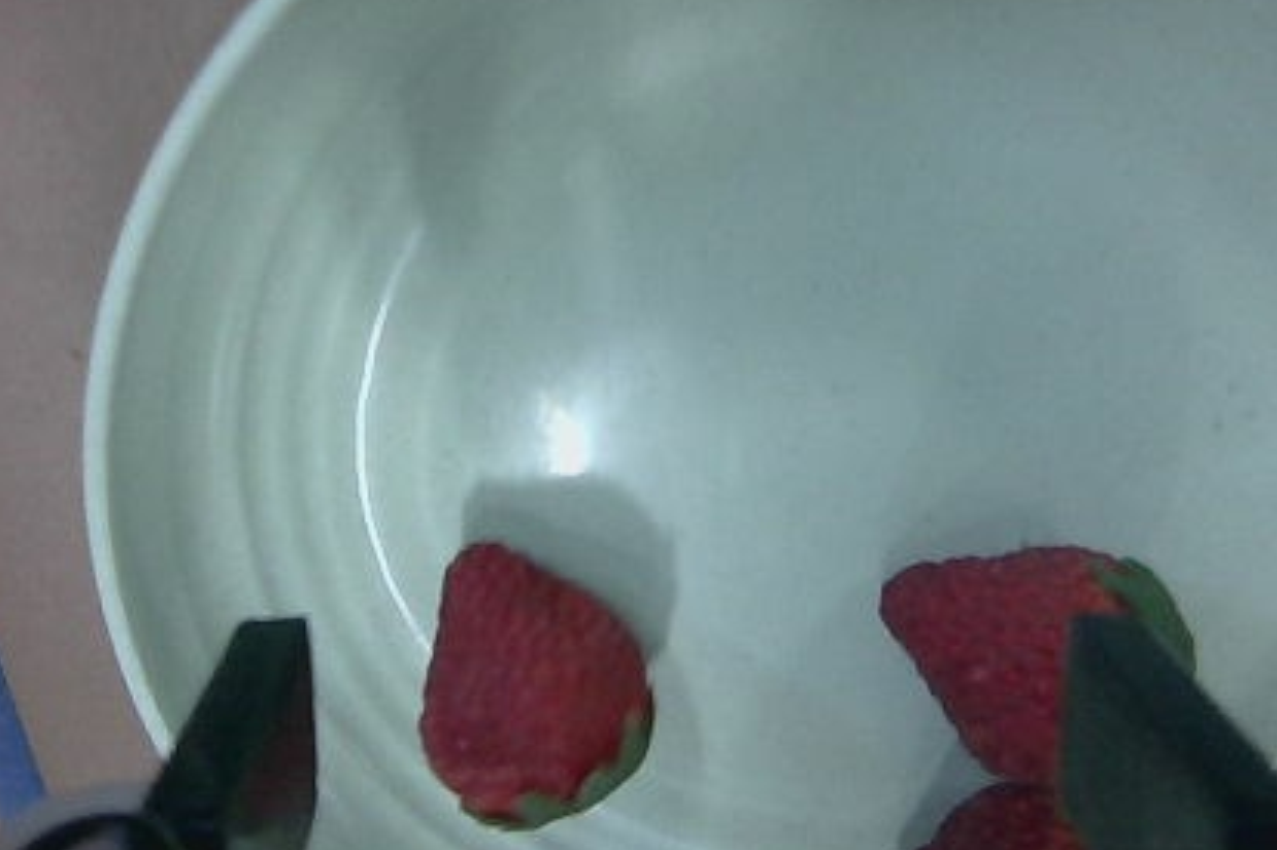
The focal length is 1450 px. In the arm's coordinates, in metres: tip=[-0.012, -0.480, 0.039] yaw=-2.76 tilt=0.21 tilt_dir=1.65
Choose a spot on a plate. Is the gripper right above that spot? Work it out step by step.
Plate: pixel (873, 131)
Where the gripper would land: (694, 485)
Gap right in the image ~ 0.021 m
Gap up in the image ~ 0.050 m
Image right, in the arm's axes = (cos(yaw), sin(yaw)) = (cos(-2.76), sin(-2.76)) = (-0.928, -0.372)
Image up, in the arm's axes = (-sin(yaw), cos(yaw)) = (0.372, -0.928)
Move = gap right * image right + gap up * image up = 0.021 * (-0.928, -0.372) + 0.050 * (0.372, -0.928) = (-0.001, -0.054) m
Goal = tip + move = (-0.012, -0.480) + (-0.001, -0.054) = (-0.013, -0.534) m
Length of the move = sqrt((-0.001)**2 + (-0.054)**2) = 0.054 m
Lined up (within 0.02 m)? 0.054 >= 0.02, so no
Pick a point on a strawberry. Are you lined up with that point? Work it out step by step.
Strawberry: pixel (536, 693)
Where the gripper would land: (694, 485)
Gap right in the image ~ -0.020 m
Gap up in the image ~ -0.022 m
Image right, in the arm's axes = (cos(yaw), sin(yaw)) = (cos(-2.76), sin(-2.76)) = (-0.928, -0.372)
Image up, in the arm's axes = (-sin(yaw), cos(yaw)) = (0.372, -0.928)
Move = gap right * image right + gap up * image up = -0.020 * (-0.928, -0.372) + (-0.022) * (0.372, -0.928) = (0.010, 0.028) m
Goal = tip + move = (-0.012, -0.480) + (0.010, 0.028) = (-0.002, -0.452) m
Length of the move = sqrt(0.010**2 + 0.028**2) = 0.030 m
Lined up (within 0.02 m)? 0.030 >= 0.02, so no
